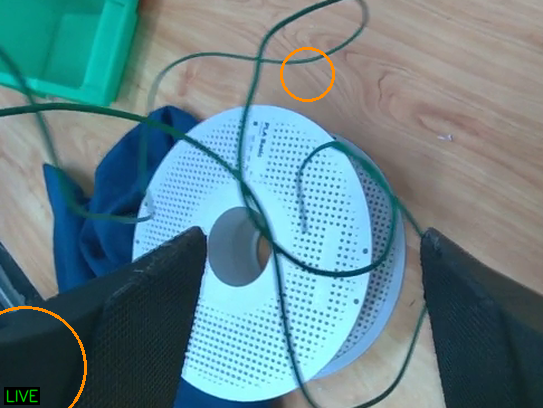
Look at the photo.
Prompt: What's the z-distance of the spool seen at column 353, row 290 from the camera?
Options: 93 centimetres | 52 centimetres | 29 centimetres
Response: 29 centimetres

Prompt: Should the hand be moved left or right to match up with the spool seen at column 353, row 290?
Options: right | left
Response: right

